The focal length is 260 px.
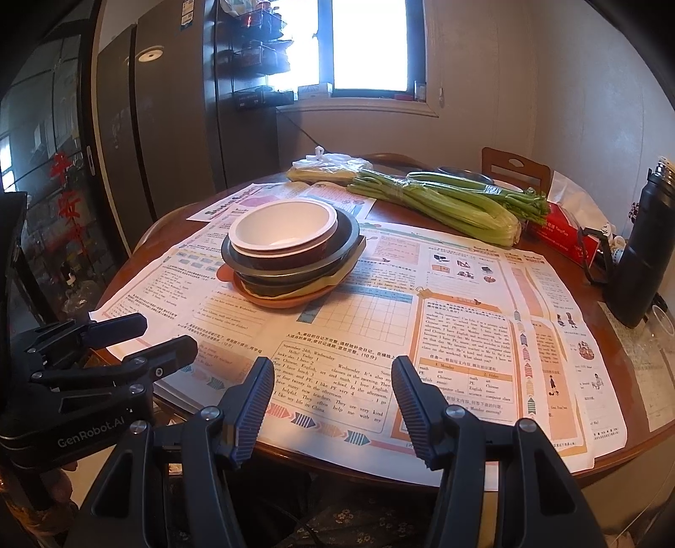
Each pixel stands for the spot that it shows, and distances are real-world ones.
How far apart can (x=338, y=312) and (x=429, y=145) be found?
136.5cm

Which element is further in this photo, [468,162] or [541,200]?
[468,162]

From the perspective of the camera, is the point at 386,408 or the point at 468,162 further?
the point at 468,162

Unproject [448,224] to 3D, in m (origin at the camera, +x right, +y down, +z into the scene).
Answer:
(0.209, -0.131, 0.432)

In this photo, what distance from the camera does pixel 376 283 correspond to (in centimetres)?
29.7

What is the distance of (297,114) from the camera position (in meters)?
1.217

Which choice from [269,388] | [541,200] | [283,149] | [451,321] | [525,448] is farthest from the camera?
[283,149]

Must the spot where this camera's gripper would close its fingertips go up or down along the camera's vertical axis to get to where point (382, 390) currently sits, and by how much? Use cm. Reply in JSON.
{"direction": "down", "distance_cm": 3.8}

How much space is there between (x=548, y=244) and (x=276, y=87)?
4.985ft

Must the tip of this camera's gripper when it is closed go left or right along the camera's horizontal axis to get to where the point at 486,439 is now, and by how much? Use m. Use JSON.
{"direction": "right", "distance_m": 0.048}

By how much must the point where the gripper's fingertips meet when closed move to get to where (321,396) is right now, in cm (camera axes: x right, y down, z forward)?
(-1.1, 4.1, 5.8)

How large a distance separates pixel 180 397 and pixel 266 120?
1413mm

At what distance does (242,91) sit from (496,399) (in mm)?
1266

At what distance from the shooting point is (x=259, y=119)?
3.468 ft

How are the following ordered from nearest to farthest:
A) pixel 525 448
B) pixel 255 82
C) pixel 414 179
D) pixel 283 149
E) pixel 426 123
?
pixel 525 448 < pixel 414 179 < pixel 255 82 < pixel 426 123 < pixel 283 149

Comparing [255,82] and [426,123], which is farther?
[426,123]

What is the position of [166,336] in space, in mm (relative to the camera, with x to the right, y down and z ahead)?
(-178, 44, 230)

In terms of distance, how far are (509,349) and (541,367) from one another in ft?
0.143

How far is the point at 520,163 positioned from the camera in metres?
0.950

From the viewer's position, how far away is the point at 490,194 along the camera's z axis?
43.1 centimetres

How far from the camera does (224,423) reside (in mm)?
72

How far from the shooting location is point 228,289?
294mm

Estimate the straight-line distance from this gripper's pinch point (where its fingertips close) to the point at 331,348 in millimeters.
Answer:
93

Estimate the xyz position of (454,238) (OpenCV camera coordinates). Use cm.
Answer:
(20.4, -9.7, 40.2)

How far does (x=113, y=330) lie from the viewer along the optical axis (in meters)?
0.135

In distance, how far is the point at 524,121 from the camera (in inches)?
36.05

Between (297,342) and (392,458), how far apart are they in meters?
0.129
